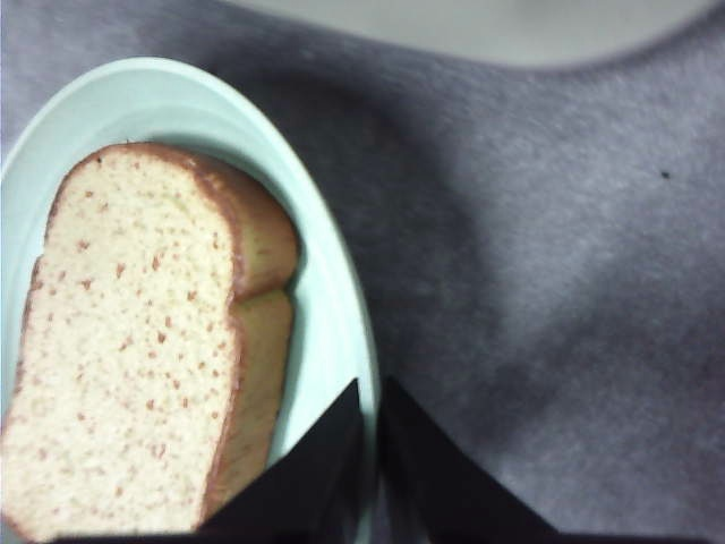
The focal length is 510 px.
I want to know how far point (390, 280) is from the bread seen at (137, 341). [cm] Roughly is fine. -> Point (390, 280) and the bread seen at (137, 341) sit about 8 centimeters from each other.
